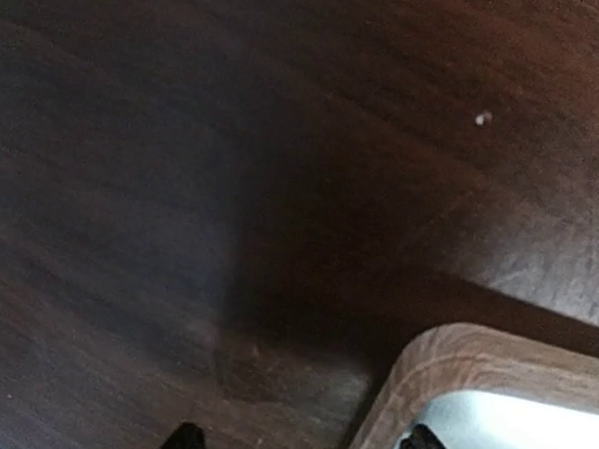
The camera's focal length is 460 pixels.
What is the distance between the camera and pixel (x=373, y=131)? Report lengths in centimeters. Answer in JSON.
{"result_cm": 7.7}

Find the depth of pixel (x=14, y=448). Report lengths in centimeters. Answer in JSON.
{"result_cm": 15.2}

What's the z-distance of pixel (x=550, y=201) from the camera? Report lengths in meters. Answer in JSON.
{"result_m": 0.075}

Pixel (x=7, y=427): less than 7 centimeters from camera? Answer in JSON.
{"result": false}

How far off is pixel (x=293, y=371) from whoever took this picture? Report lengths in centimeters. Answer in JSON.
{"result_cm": 10.1}

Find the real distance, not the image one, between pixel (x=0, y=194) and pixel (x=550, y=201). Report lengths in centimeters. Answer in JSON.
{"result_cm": 12.3}

